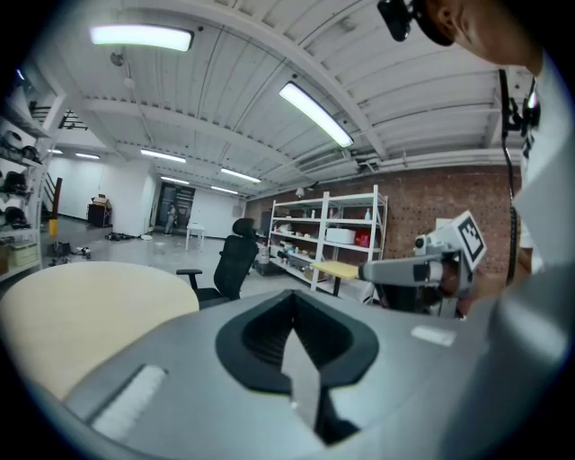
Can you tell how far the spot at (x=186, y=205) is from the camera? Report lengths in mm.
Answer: approx. 5088 millimeters
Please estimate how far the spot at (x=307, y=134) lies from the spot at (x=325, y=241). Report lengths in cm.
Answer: approx. 193.8 centimeters
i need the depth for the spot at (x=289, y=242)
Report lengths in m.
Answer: approx. 3.892 meters
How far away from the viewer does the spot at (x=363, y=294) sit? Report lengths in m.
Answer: approx. 1.678 meters
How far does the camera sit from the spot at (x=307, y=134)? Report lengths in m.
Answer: approx. 2.091 meters
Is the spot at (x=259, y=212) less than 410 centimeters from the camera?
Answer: no
